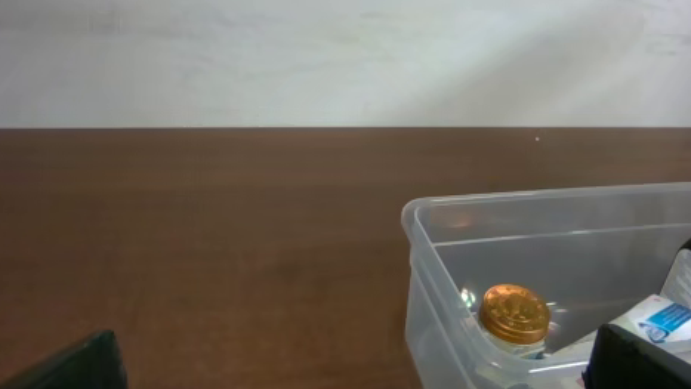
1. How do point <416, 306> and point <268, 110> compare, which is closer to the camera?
point <416, 306>
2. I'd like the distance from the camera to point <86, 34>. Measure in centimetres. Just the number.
53.4
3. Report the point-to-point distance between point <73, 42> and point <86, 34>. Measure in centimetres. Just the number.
1.7
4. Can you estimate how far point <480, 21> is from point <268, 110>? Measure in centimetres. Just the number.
28.8
